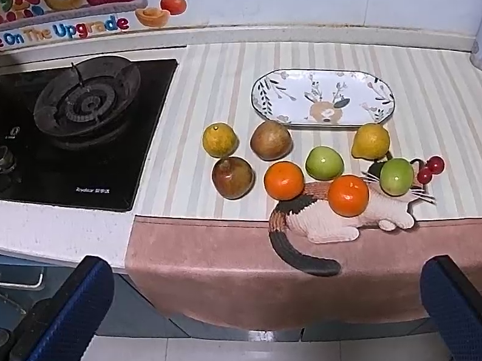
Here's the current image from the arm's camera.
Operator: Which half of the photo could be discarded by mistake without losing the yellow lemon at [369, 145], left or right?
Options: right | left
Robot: left
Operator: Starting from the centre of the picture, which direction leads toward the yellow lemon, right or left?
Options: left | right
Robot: right
